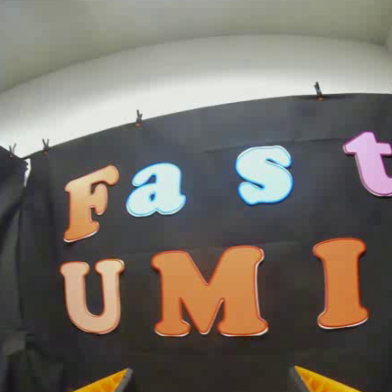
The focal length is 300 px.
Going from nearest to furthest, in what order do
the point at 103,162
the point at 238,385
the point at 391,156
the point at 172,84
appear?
the point at 238,385, the point at 391,156, the point at 103,162, the point at 172,84

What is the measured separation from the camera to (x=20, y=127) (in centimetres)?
203.9

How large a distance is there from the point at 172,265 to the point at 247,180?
0.438 metres

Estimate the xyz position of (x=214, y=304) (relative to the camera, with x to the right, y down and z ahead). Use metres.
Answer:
(0.057, 0.395, 0.881)

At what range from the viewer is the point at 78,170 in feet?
4.382

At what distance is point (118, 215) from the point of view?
1150mm

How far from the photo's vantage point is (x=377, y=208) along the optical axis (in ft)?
2.910

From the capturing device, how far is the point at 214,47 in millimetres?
2025

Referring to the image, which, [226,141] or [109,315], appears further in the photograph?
[226,141]

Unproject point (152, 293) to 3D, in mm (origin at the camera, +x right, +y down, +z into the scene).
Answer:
(-157, 381, 968)

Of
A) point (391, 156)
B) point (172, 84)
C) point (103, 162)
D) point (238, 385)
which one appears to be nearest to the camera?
point (238, 385)

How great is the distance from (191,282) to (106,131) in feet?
3.109

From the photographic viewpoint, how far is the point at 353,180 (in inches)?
37.67

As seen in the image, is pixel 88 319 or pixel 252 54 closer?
pixel 88 319

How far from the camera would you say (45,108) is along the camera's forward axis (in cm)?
206.3

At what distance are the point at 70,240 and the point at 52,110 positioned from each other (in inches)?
55.82

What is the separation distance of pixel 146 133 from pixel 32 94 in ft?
5.758

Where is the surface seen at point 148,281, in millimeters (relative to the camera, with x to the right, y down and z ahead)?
(-171, 338, 991)

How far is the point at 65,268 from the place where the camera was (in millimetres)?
1127

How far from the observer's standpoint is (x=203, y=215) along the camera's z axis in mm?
1039

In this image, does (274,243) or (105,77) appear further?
(105,77)

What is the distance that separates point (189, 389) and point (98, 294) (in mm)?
524

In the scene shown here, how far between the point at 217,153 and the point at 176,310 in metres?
0.688
